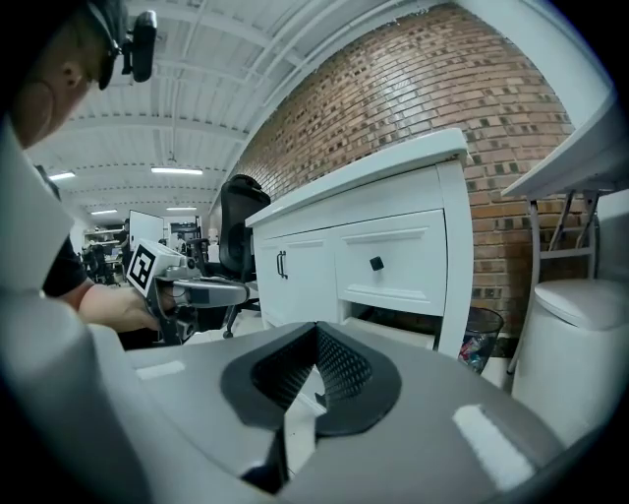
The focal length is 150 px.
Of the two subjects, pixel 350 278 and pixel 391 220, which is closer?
pixel 391 220

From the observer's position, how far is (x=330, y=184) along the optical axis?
1.237 feet

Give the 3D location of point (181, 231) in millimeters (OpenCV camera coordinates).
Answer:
(-4189, -560, 3682)

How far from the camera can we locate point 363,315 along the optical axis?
0.518 m

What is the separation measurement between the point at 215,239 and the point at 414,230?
170.20 inches

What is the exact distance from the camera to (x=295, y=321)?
643 millimetres

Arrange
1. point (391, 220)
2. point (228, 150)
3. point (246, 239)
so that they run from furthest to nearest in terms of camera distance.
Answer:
point (228, 150) > point (246, 239) > point (391, 220)

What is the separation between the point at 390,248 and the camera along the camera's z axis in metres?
0.315

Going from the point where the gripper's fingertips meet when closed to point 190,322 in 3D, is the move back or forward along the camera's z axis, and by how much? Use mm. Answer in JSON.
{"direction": "forward", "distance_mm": 81}

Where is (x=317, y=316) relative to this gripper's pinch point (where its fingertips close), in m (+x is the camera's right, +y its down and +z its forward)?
(0.016, 0.198, 0.424)

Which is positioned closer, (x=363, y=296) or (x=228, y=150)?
(x=363, y=296)

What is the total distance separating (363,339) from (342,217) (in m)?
0.366

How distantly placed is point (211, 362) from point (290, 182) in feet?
4.831

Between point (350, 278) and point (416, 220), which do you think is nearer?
point (416, 220)

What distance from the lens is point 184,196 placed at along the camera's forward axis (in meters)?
3.525

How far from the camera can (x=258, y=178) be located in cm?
184.5

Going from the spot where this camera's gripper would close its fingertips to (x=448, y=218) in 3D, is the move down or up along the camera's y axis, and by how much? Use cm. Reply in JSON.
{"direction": "up", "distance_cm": 11.1}

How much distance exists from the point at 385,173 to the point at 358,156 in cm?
67.1

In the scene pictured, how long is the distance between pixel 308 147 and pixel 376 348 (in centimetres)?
139.6

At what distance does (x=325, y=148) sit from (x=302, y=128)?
0.441 metres

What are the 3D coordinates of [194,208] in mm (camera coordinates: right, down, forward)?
(-3829, -1312, 3823)

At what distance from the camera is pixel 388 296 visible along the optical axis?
1.081 feet

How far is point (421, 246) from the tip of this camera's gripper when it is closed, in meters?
0.277

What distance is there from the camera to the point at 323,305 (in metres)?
0.502

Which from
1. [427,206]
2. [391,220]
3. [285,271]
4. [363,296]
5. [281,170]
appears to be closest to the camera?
[427,206]

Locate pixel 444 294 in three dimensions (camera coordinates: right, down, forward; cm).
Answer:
(25.4, 8.9, 23.0)

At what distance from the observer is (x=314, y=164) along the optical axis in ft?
3.550
